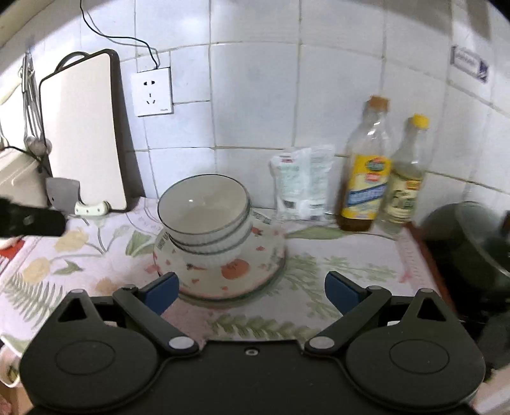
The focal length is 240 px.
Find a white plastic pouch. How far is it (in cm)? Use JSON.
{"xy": [301, 184], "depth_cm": 41.1}
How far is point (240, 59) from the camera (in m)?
0.337
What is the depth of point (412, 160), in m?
0.345
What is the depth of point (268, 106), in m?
0.374
